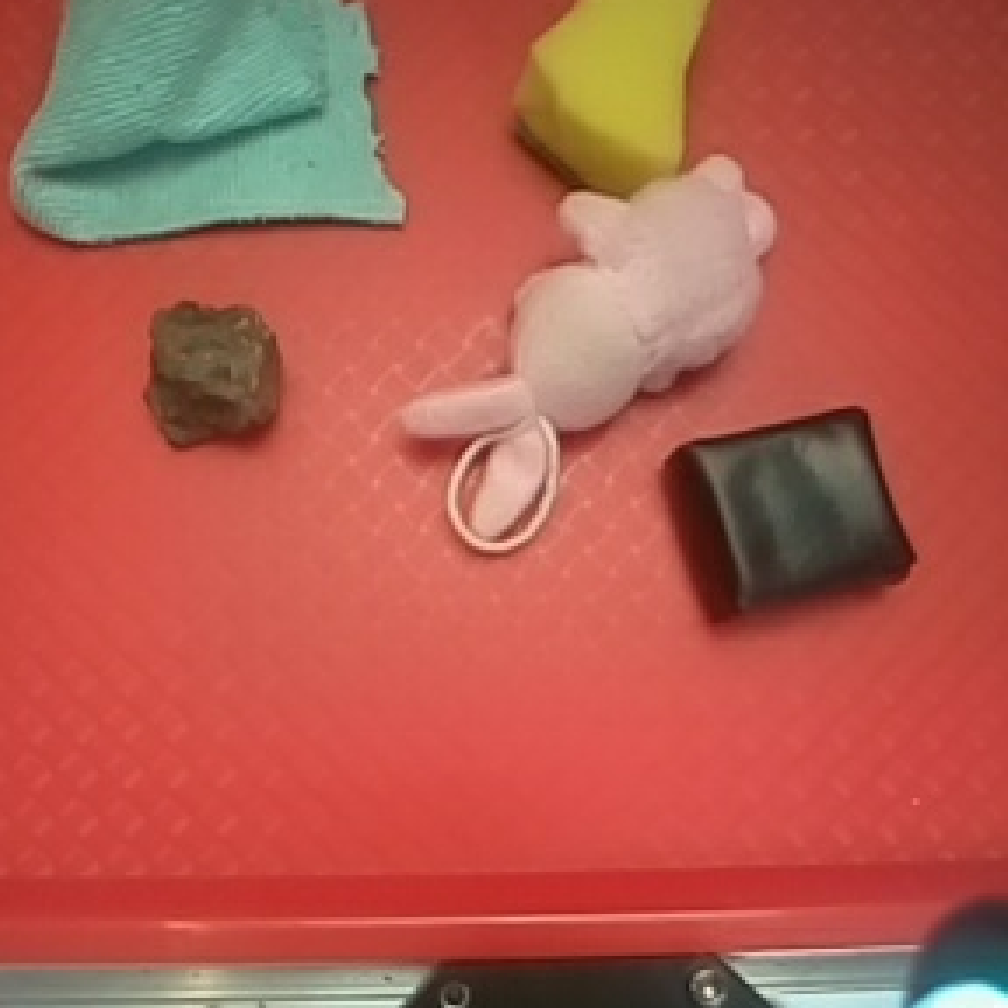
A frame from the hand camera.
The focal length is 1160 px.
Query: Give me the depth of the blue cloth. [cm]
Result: 27.7 centimeters
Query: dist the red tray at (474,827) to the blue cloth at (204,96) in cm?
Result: 19.1 centimeters
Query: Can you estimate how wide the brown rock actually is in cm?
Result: 3.0 centimeters
